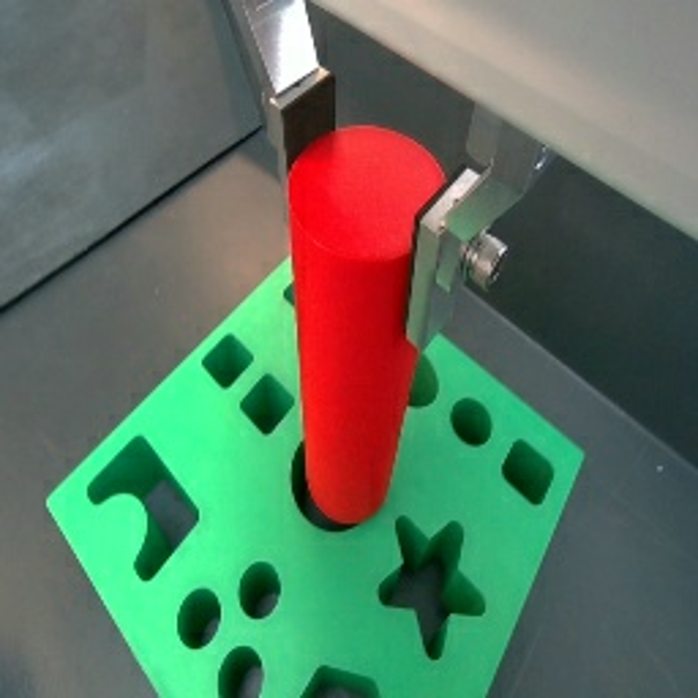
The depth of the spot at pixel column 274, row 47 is 13 centimeters.
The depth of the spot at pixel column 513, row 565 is 23 centimeters.
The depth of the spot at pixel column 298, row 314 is 16 centimeters.
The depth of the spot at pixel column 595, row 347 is 34 centimeters.
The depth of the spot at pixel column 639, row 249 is 29 centimeters.
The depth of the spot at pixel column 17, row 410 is 33 centimeters.
